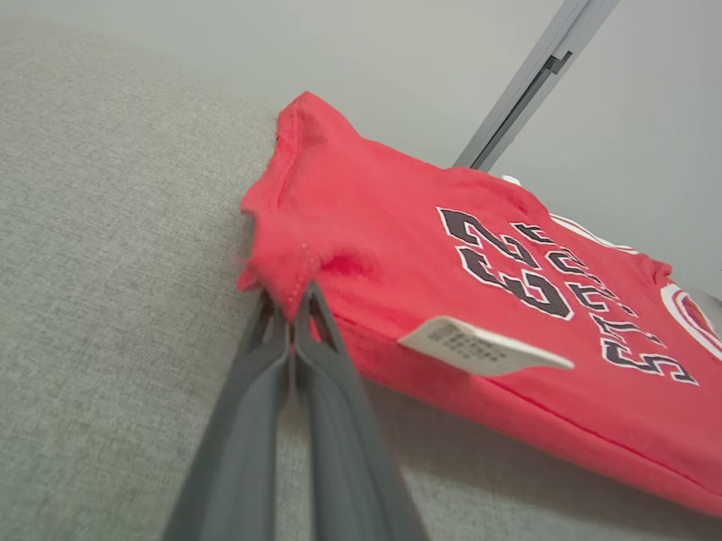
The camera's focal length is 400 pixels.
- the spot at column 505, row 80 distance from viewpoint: 66.1 centimetres
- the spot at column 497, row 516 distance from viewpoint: 16.4 centimetres
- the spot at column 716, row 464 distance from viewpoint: 21.1 centimetres
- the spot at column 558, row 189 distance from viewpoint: 78.2 centimetres
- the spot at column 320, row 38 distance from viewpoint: 62.3 centimetres
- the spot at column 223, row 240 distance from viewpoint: 19.4 centimetres
